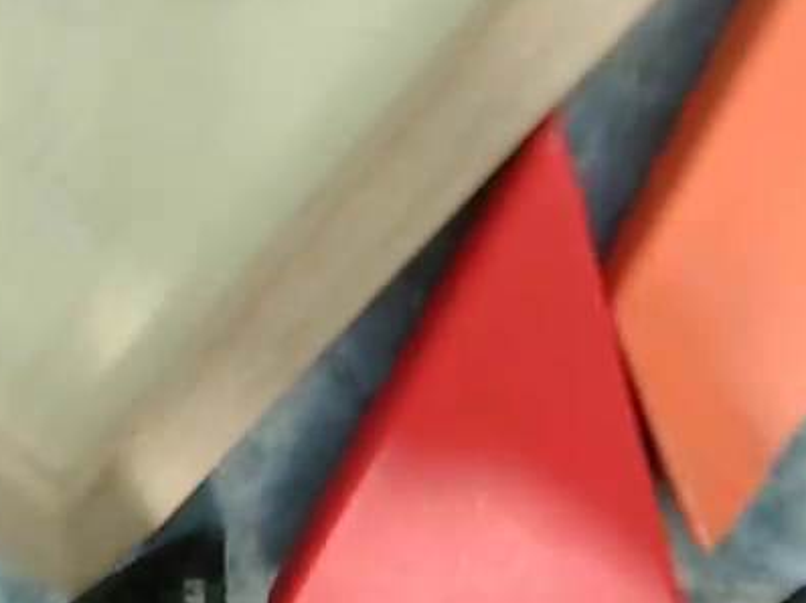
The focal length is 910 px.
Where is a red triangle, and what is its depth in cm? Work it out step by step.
Position in the image: (485, 559)
Opposite edges: (309, 530), (643, 447)
Span in pixels = √((643 − 309)² + (530 − 447)²) = 344 px
Real span ≈ 3.9 cm
Distance = focal length × real span / span in pixels = 910 × 3.9 / 344 = 10.3 cm
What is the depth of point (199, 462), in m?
0.105
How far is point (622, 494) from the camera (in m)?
0.104
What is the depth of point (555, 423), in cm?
9.9
